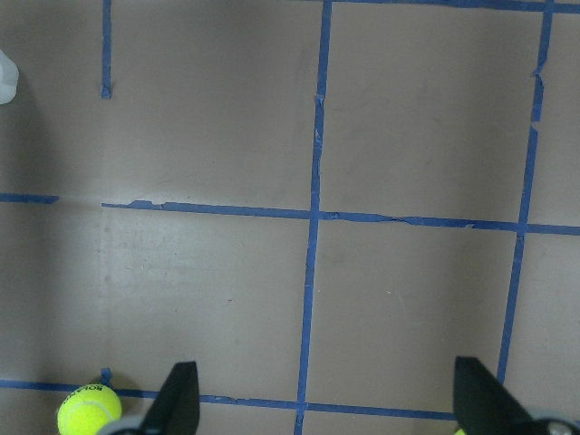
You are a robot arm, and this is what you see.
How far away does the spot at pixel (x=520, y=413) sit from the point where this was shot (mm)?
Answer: about 111 mm
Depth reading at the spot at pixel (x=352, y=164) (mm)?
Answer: about 475 mm
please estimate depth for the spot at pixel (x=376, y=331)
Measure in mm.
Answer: about 501 mm
